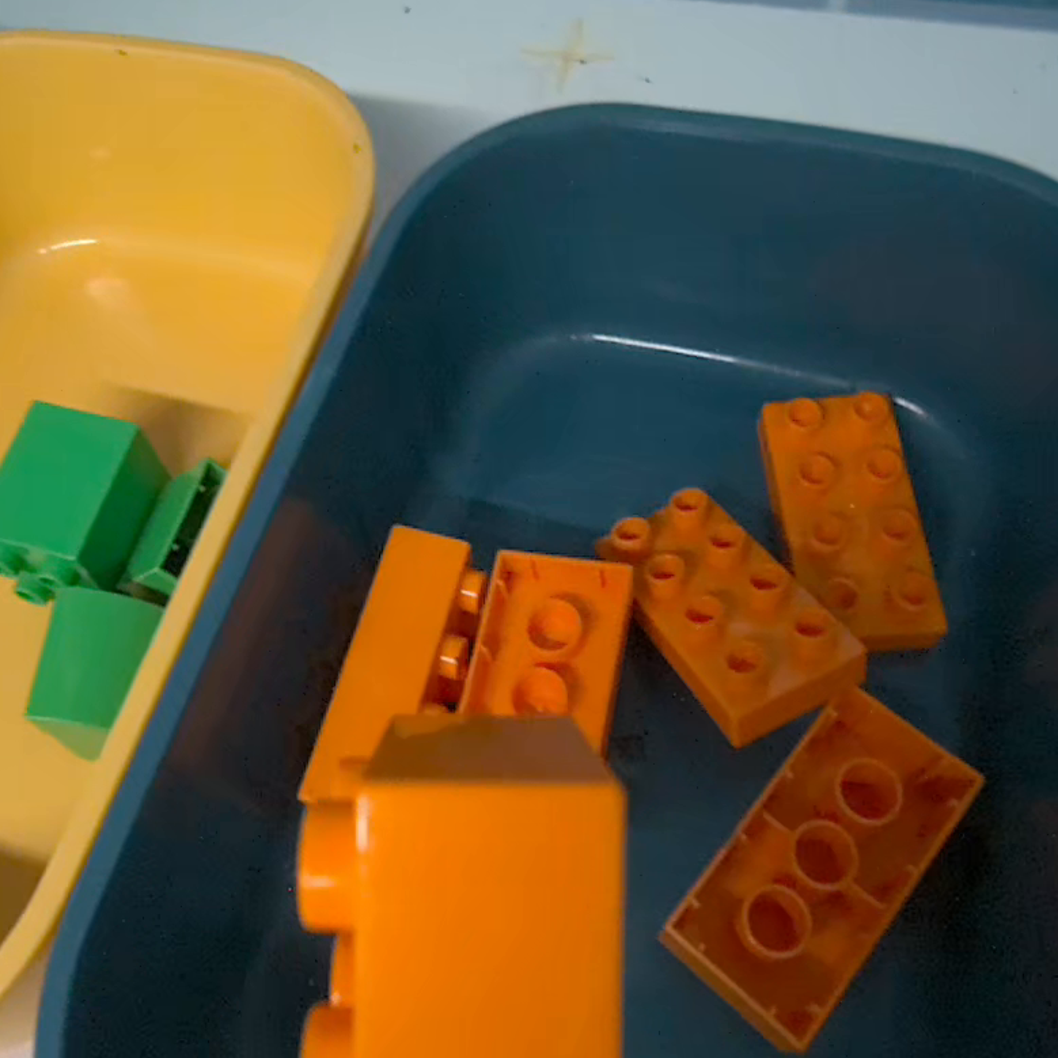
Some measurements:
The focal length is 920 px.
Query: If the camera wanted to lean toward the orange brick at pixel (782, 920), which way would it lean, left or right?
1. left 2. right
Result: 2
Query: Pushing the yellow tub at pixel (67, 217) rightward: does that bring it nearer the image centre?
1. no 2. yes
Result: 2
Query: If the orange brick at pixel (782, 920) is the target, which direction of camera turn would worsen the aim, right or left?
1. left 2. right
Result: 1
